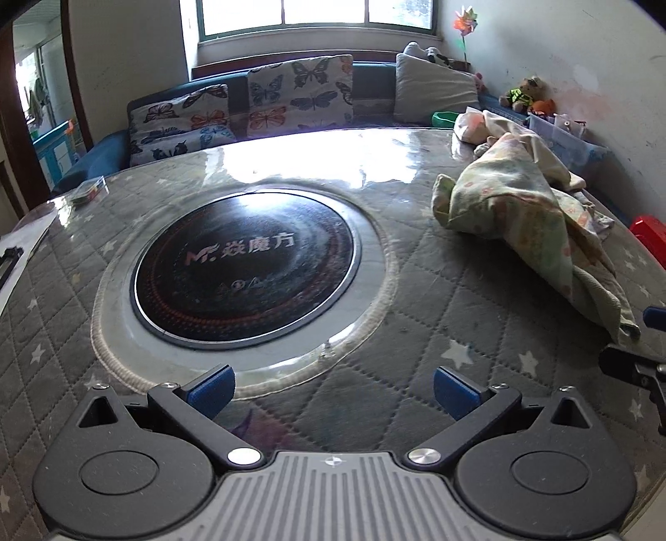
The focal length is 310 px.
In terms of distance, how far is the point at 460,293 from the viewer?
0.247 m

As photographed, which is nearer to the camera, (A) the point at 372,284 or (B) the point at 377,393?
(B) the point at 377,393

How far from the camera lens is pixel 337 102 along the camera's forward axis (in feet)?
4.972

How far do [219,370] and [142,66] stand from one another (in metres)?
2.137

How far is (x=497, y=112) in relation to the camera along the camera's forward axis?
60.29 inches

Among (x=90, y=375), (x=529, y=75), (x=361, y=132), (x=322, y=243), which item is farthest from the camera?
(x=529, y=75)

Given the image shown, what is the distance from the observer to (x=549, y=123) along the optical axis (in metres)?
1.109

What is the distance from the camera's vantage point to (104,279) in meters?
0.267

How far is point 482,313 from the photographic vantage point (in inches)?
9.11

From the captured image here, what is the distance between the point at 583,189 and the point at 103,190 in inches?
35.88

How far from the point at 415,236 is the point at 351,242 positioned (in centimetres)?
6.5

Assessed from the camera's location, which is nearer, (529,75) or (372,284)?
(372,284)

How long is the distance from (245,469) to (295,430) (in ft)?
0.399

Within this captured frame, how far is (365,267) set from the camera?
0.275m

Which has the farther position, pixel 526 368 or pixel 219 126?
pixel 219 126

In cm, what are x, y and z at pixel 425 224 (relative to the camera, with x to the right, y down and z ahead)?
(9.7, -7.4, 31.6)

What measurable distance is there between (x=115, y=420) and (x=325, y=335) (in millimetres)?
166

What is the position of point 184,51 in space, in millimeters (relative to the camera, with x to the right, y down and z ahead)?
(-912, -1468, 1277)

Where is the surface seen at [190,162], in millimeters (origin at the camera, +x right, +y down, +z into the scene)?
(-254, -230, 469)

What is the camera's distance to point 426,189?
0.372 metres

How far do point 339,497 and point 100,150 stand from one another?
1.784m

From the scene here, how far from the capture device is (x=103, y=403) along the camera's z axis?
2.93 inches

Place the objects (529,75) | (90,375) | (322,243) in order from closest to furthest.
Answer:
1. (90,375)
2. (322,243)
3. (529,75)
